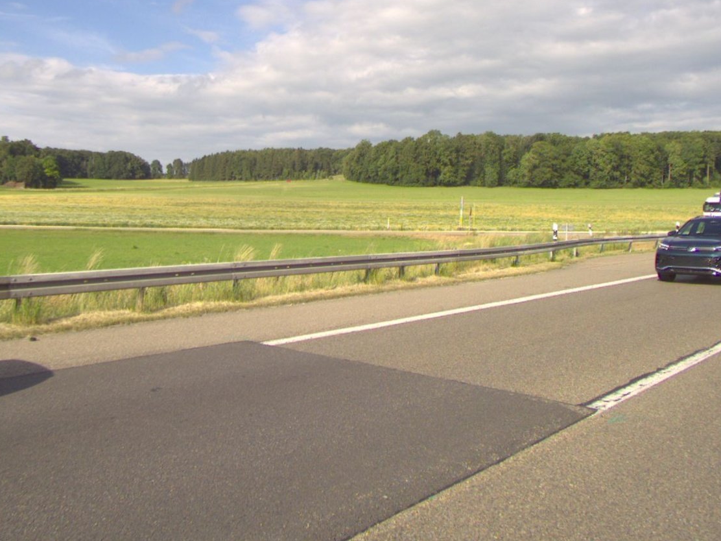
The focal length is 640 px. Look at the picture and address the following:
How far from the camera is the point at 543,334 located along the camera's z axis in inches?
354

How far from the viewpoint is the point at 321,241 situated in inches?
2173

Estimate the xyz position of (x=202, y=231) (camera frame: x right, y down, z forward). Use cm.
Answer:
(-1571, -360, 6241)

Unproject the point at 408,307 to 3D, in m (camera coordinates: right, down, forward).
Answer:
(0.78, 0.59, 11.50)

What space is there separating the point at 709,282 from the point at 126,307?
1393cm

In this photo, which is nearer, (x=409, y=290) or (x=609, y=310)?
(x=609, y=310)

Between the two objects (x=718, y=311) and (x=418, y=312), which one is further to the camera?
(x=718, y=311)

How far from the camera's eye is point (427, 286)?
15.1 meters

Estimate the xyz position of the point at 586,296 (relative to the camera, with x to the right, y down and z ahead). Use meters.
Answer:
(4.34, 0.47, 13.63)

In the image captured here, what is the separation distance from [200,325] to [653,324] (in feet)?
21.5

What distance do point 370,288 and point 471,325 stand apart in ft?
14.1

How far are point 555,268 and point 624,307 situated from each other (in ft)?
30.4

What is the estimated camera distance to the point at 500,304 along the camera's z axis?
1219 centimetres

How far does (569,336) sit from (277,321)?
3.91m

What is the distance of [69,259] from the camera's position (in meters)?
36.0

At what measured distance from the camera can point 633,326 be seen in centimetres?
980

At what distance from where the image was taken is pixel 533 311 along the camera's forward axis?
11394 millimetres

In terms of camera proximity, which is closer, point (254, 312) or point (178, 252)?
point (254, 312)

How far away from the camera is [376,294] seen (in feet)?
43.2

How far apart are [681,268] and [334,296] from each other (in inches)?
368

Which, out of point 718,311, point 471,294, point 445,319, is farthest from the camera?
point 471,294

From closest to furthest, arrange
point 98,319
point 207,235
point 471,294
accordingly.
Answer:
1. point 98,319
2. point 471,294
3. point 207,235

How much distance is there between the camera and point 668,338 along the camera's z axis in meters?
8.85
